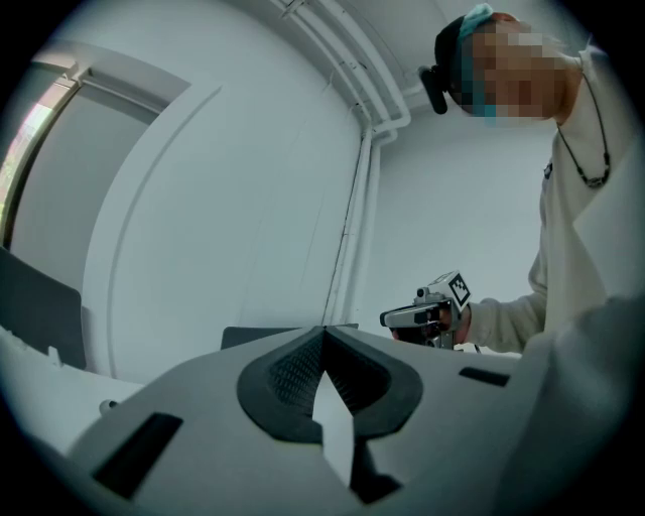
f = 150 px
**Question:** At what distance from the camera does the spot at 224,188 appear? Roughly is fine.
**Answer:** Approx. 485 mm

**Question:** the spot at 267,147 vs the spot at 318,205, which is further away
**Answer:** The spot at 318,205

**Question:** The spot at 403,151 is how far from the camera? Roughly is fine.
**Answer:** Approx. 1181 mm

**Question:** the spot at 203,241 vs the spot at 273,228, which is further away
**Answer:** The spot at 273,228

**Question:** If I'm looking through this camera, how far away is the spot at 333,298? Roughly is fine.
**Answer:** Approx. 872 mm

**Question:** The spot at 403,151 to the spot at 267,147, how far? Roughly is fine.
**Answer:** Approx. 1270 mm

